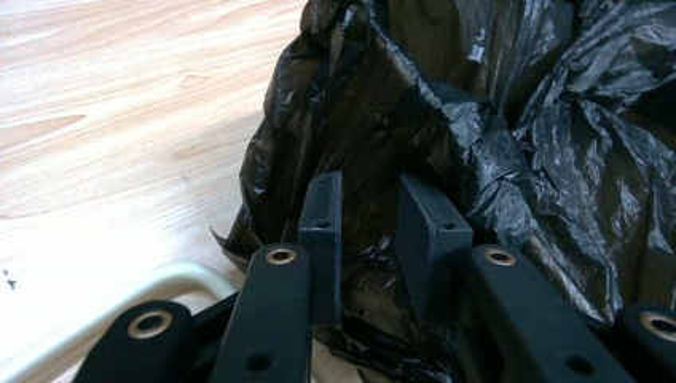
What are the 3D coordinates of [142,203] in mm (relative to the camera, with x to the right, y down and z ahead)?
(-114, 7, 202)

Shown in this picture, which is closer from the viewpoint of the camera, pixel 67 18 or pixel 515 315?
pixel 515 315

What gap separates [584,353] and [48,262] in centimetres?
22.2

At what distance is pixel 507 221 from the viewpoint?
0.088 m

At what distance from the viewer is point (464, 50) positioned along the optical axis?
0.126 metres

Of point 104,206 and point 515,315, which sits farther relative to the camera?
point 104,206

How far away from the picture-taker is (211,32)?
28.5 cm

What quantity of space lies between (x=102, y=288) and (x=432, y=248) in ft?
0.578

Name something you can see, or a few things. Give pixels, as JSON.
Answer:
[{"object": "bag", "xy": [479, 96]}]

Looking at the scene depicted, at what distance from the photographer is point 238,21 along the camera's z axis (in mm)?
301

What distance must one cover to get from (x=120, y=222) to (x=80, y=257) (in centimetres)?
2.5

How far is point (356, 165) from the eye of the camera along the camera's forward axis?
0.114m

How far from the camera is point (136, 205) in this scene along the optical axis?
200 mm

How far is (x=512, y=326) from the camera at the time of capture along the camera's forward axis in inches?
2.12

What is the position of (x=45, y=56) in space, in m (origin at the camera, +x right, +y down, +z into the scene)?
(-0.199, -0.092, 0.234)

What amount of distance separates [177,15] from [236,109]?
0.110m

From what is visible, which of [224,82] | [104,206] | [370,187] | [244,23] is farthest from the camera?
[244,23]

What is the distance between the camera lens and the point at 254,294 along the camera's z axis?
0.061 m
